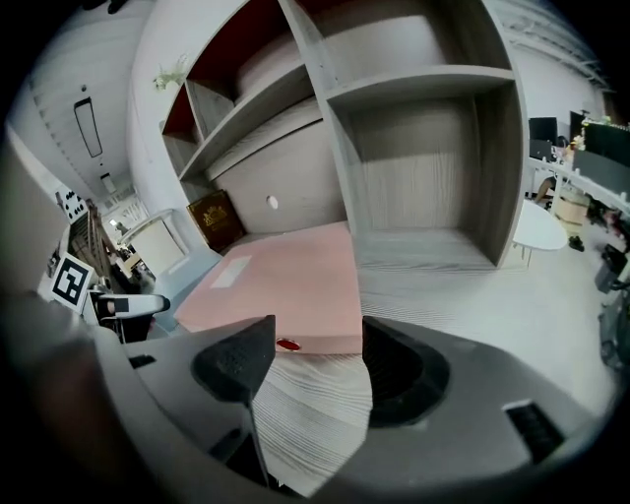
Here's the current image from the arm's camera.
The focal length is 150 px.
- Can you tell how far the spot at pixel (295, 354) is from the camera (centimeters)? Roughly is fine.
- approx. 17 centimeters
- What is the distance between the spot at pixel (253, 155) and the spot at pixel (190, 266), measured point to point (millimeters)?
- approx. 394 millimeters
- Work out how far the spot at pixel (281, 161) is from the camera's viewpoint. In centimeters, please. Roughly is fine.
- approx. 37 centimeters
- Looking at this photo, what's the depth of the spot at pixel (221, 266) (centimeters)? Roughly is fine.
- approx. 30 centimeters
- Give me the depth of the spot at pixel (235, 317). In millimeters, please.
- approx. 139 millimeters
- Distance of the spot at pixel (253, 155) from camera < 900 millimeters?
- yes
